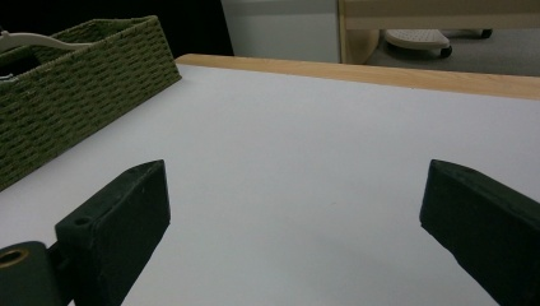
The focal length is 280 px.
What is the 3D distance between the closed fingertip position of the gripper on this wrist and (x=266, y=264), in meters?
0.137

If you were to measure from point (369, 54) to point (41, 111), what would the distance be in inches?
72.50

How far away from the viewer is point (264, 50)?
1.750 meters

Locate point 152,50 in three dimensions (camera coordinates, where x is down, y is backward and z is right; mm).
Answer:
(-187, -503, -214)

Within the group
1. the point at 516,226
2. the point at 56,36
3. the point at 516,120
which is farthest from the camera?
the point at 56,36

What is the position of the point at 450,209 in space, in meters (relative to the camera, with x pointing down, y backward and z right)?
(0.017, -0.080, 0.053)

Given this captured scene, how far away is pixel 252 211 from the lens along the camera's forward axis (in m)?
0.265

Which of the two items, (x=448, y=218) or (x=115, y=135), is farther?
(x=115, y=135)

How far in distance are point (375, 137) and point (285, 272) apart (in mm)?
180

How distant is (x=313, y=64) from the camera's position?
53.4 centimetres

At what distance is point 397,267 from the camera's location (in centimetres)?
19.8

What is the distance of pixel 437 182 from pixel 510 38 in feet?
7.107

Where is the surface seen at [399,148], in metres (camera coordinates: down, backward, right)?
(-0.004, -0.287, 0.135)

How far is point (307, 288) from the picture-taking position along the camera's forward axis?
0.656ft

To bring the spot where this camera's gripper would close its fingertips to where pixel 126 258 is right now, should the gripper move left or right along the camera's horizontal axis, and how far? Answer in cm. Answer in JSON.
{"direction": "left", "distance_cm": 4.4}

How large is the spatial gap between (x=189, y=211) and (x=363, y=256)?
0.559 ft

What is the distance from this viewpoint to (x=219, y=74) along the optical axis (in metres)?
0.541

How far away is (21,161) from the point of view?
0.388m

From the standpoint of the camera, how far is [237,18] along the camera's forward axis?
1707mm

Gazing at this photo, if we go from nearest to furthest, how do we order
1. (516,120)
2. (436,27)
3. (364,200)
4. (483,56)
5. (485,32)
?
(364,200) < (516,120) < (436,27) < (483,56) < (485,32)

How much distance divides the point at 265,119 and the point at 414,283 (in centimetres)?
26.1

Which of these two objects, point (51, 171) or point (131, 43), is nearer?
point (51, 171)

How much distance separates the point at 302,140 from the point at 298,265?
156mm

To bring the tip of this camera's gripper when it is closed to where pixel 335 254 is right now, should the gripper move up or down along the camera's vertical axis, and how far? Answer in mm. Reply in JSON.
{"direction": "down", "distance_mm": 73}

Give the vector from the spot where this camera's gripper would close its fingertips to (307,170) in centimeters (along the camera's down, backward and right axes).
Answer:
(1.2, -17.9, 3.1)

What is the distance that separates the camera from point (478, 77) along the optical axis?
1.265 ft

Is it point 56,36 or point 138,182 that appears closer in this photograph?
point 138,182
